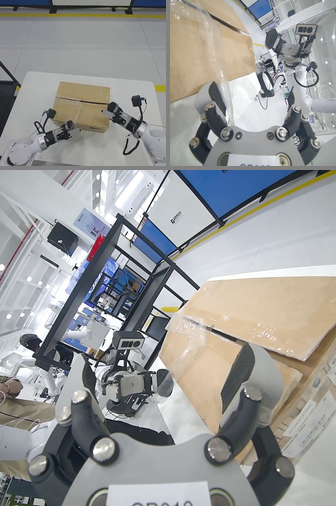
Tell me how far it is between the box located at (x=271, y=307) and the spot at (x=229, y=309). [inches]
Approximately 2.9 inches.
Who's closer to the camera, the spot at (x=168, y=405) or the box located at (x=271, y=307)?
Pretty sure it's the box located at (x=271, y=307).
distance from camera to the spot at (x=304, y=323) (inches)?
Looks like 6.4 inches.
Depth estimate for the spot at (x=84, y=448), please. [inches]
Estimated at 2.4 inches.
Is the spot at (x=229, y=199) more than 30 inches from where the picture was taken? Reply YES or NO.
YES
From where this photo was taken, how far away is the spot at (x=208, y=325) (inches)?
Somewhere near 11.8 inches.
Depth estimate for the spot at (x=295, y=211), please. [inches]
It's roughly 52.7 inches from the lens.
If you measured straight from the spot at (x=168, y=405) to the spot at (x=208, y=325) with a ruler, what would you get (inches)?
My estimate is 13.9 inches.
